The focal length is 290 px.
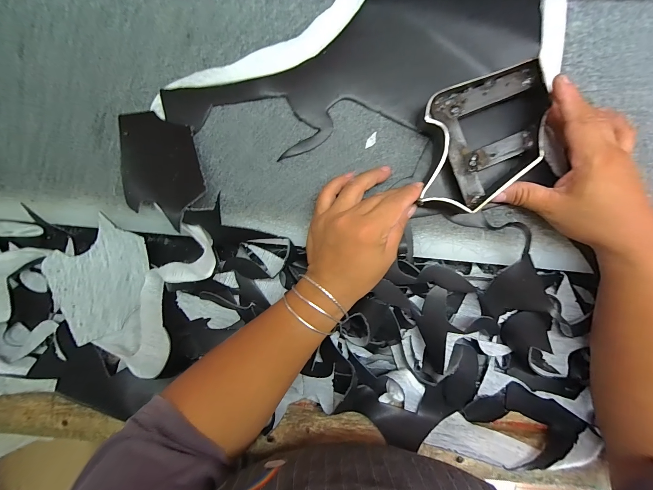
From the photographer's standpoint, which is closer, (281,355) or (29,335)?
(281,355)

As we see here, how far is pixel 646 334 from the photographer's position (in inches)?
9.36

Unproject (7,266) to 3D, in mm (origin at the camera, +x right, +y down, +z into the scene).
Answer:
(-351, 24, 318)

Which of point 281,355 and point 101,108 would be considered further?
point 101,108

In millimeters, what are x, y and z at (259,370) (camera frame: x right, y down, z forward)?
(-60, 112, 259)

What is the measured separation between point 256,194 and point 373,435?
29.1 centimetres

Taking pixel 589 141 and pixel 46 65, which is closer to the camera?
pixel 589 141

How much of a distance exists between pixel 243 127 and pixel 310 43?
0.11m

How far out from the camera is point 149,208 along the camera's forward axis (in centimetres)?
31.3

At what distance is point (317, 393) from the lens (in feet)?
1.08

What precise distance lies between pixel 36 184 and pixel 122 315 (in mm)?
169

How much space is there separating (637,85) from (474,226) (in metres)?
0.21

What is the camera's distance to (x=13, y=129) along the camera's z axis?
313 millimetres

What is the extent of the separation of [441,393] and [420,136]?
285 millimetres

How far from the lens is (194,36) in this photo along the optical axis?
30.3 centimetres

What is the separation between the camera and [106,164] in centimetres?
31.4

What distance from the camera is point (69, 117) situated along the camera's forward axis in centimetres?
30.7

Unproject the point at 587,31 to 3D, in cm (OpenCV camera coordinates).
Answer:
(25.8, -21.1, 28.5)

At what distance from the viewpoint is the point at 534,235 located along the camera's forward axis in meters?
0.30

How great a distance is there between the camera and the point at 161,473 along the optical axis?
0.22m

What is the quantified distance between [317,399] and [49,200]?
37.5cm
